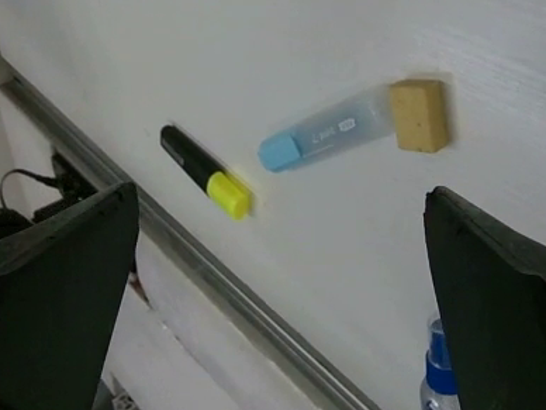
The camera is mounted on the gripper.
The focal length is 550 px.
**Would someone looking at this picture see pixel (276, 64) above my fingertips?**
Yes.

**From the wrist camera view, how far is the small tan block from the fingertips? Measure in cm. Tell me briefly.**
Around 12.3 cm to the small tan block.

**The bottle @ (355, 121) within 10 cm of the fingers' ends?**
No.

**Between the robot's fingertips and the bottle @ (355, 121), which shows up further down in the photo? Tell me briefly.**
In the photo, the robot's fingertips appear further down.

